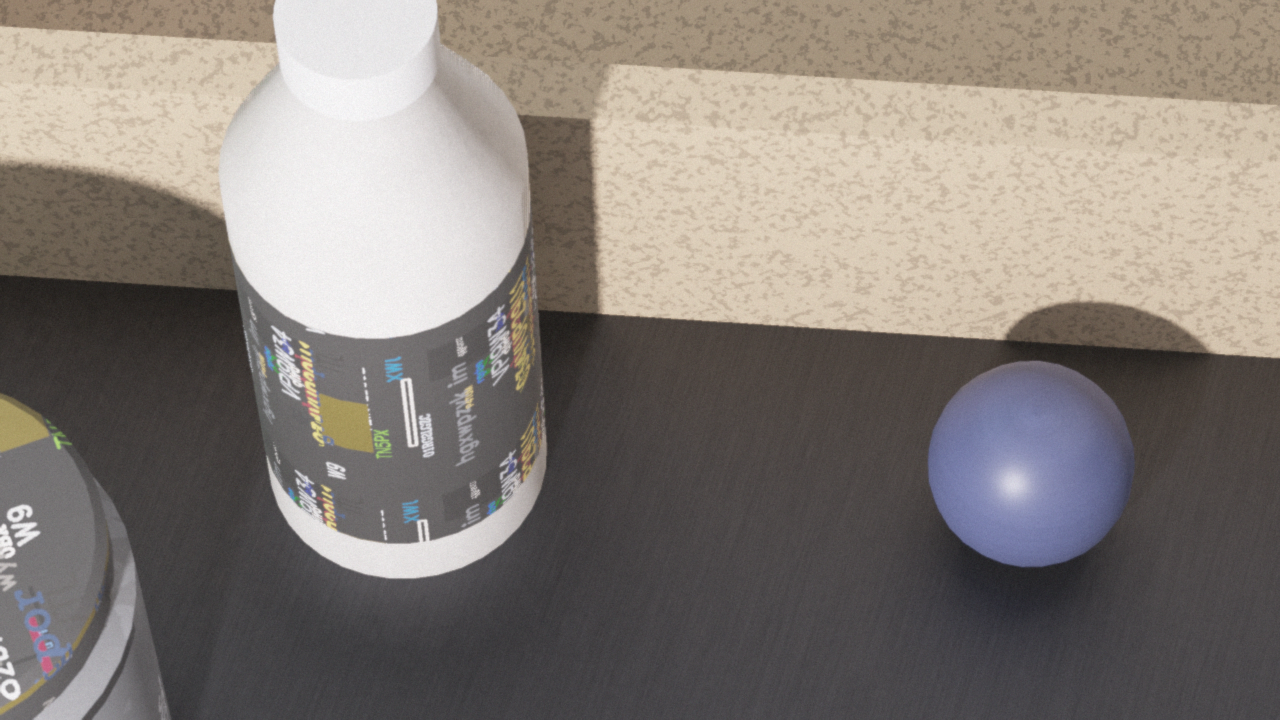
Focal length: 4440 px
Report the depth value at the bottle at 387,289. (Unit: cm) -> 84.1 cm
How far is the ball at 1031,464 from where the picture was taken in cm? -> 90.3 cm
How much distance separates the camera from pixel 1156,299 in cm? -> 94.6 cm
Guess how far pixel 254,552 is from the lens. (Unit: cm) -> 94.1 cm
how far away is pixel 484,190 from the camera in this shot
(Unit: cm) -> 84.2 cm
